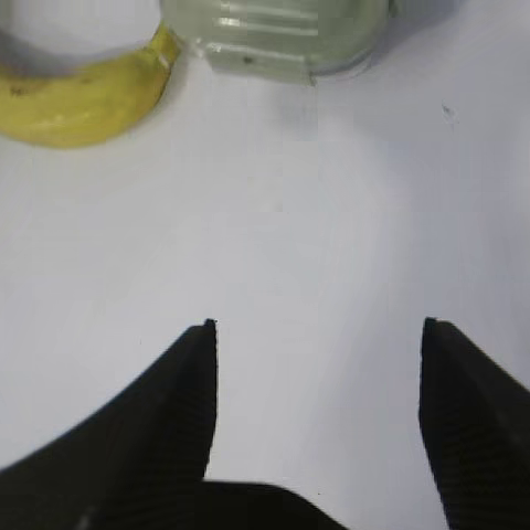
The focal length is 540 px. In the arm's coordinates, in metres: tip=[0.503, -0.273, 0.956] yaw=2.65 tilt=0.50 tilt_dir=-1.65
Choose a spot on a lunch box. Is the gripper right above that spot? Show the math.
Lunch box: at (275, 33)
Spot straight below the gripper: (373, 304)
Error right in the image ≈ -0.035 m
Error up in the image ≈ 0.116 m
Image right, in the arm's axes = (cos(yaw), sin(yaw)) = (cos(2.65), sin(2.65)) = (-0.882, 0.472)
Image up, in the arm's axes = (-sin(yaw), cos(yaw)) = (-0.472, -0.882)
Move = error right * image right + error up * image up = -0.035 * (-0.882, 0.472) + 0.116 * (-0.472, -0.882) = (-0.024, -0.119) m
Target = tip + move = (0.503, -0.273) + (-0.024, -0.119) = (0.479, -0.392) m
Distance to move = sqrt((-0.024)^2 + (-0.119)^2) = 0.121 m
Lined up (within 0.02 m)? 0.121 >= 0.02, so no
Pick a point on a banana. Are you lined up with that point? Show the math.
Banana: at (70, 99)
Spot straight below the gripper: (373, 304)
Error right in the image ≈ -0.145 m
Error up in the image ≈ 0.101 m
Image right, in the arm's axes = (cos(yaw), sin(yaw)) = (cos(2.65), sin(2.65)) = (-0.882, 0.472)
Image up, in the arm's axes = (-sin(yaw), cos(yaw)) = (-0.472, -0.882)
Move = error right * image right + error up * image up = -0.145 * (-0.882, 0.472) + 0.101 * (-0.472, -0.882) = (0.080, -0.158) m
Target = tip + move = (0.503, -0.273) + (0.080, -0.158) = (0.583, -0.431) m
Distance to move = sqrt(0.080^2 + (-0.158)^2) = 0.177 m
Lined up (within 0.02 m)? 0.177 >= 0.02, so no
